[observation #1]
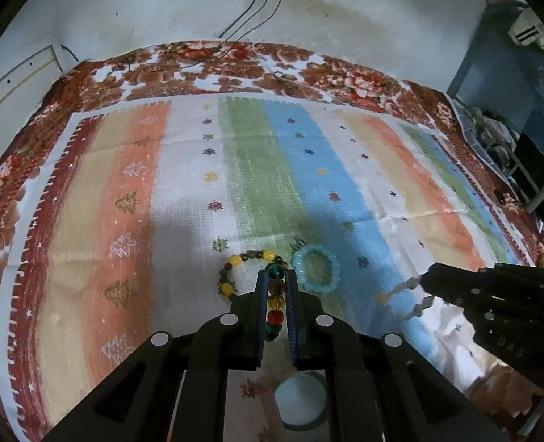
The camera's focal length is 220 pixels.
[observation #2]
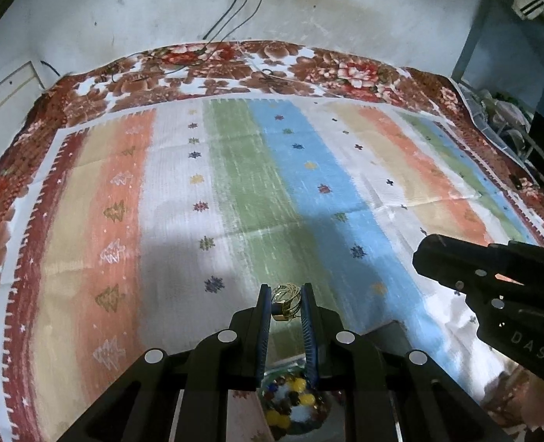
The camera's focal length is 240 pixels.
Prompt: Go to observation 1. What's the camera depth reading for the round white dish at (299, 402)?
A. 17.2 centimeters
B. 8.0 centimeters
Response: A

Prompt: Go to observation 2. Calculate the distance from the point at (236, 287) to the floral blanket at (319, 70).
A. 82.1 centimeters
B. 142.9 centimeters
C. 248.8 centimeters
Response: A

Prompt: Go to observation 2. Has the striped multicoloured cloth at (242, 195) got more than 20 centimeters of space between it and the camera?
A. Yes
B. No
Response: A

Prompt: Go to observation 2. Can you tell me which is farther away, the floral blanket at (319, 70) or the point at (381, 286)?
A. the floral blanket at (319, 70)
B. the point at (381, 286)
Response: A

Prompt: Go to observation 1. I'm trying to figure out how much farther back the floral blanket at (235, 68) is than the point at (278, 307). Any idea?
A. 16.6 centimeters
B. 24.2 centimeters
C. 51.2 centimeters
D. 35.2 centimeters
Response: C

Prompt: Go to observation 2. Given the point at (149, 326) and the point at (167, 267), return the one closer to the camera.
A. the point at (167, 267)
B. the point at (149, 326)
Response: B

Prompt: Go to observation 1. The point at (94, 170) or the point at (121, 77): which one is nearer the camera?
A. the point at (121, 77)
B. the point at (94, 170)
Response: B

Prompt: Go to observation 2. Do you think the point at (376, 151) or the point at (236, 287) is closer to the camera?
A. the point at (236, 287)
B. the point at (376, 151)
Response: A

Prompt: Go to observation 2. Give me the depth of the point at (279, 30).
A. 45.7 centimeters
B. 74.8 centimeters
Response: B

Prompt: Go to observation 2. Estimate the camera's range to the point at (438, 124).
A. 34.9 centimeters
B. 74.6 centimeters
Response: B

